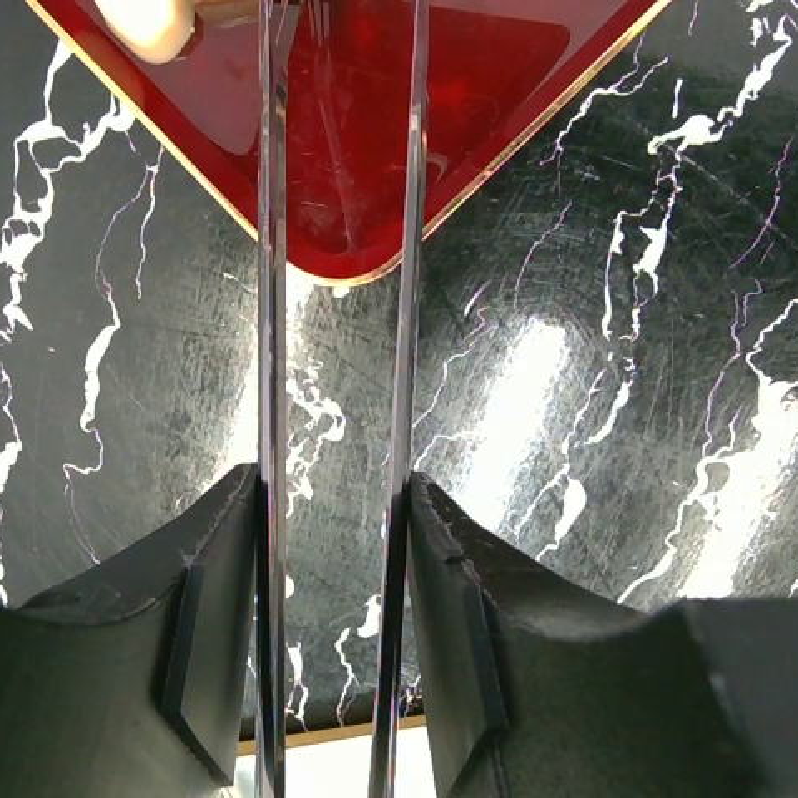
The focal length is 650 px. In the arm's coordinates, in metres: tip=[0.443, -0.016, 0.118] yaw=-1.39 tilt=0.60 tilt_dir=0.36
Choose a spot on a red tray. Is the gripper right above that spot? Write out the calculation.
Red tray: pixel (509, 59)
Where the gripper would land: (370, 381)
Error right in the picture ≈ 0.044 m
Error up in the picture ≈ 0.111 m
Picture right, in the arm's axes = (cos(yaw), sin(yaw)) = (cos(-1.39), sin(-1.39)) = (0.180, -0.984)
Picture up, in the arm's axes = (-sin(yaw), cos(yaw)) = (0.984, 0.180)
Move = error right × picture right + error up × picture up = 0.044 × (0.180, -0.984) + 0.111 × (0.984, 0.180) = (0.117, -0.023) m
Target = tip + move = (0.443, -0.016) + (0.117, -0.023) = (0.560, -0.039) m
Length of the move = √(0.117² + (-0.023)²) = 0.119 m
Lined up (within 0.02 m)? 0.119 ≥ 0.02, so no
